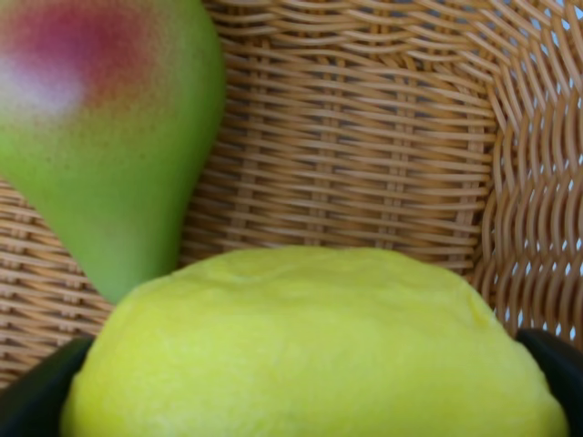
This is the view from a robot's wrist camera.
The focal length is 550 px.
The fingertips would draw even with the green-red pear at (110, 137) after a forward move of 1.4 in.
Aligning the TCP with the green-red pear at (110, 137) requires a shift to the left.
